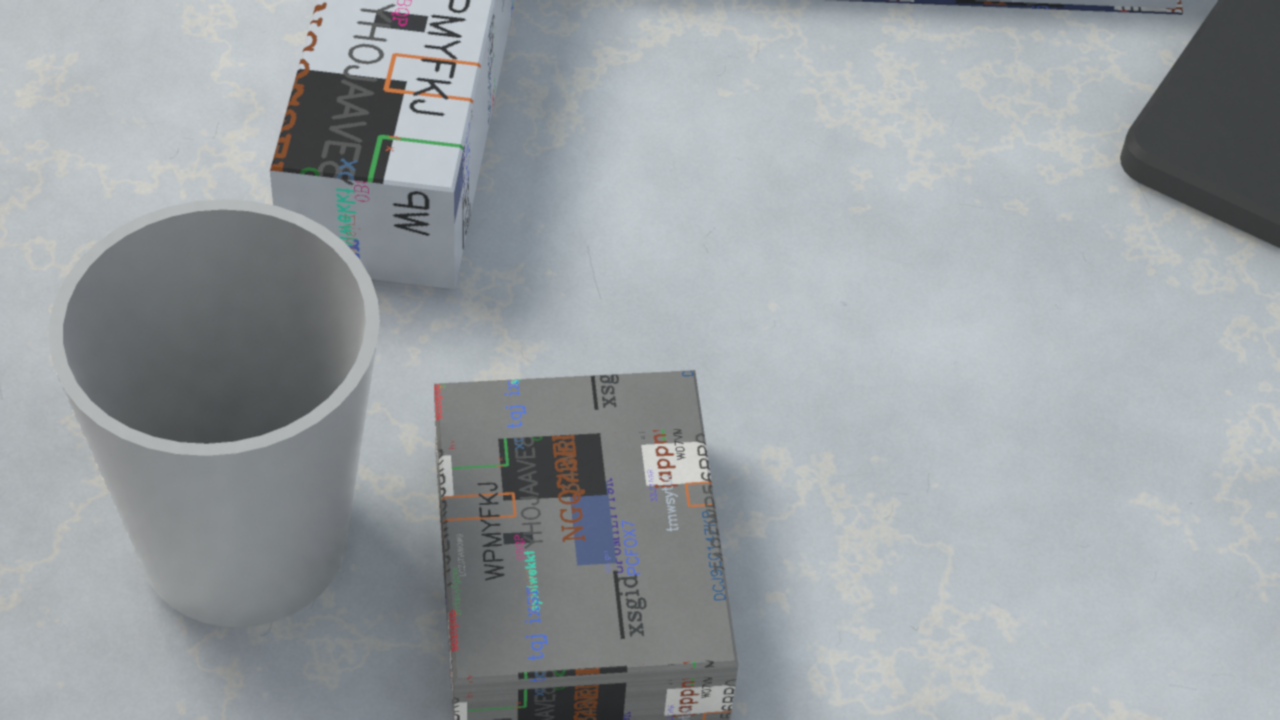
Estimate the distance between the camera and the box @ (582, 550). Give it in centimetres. 57.9 centimetres
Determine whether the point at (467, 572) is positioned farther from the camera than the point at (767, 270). No
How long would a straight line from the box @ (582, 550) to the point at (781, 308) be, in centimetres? 11.2 centimetres
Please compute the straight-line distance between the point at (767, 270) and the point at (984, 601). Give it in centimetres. 11.2 centimetres
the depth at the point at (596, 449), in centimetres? 59.7 centimetres
